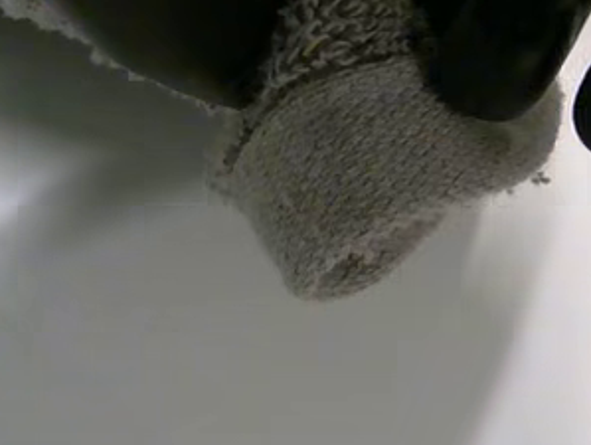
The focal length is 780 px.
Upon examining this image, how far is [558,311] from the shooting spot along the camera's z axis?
0.682ft

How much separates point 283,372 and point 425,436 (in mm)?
34

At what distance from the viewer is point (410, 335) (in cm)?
17.8

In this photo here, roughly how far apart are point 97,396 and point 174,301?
0.081 feet

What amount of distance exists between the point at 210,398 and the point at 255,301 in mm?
24

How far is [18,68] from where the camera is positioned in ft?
0.56

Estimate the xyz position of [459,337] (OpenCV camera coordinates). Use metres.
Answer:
(0.039, 0.027, 0.185)

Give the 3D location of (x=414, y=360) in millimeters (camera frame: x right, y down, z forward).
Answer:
(27, 31, 174)

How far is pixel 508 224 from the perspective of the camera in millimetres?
221

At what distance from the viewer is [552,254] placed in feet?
0.73

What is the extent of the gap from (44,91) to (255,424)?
8.2cm

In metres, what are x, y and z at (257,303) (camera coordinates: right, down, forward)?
(-0.007, 0.017, 0.165)

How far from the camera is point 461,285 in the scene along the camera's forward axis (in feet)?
0.64

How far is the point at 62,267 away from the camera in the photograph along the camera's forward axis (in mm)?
149

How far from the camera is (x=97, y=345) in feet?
0.47

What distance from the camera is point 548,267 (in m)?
0.22
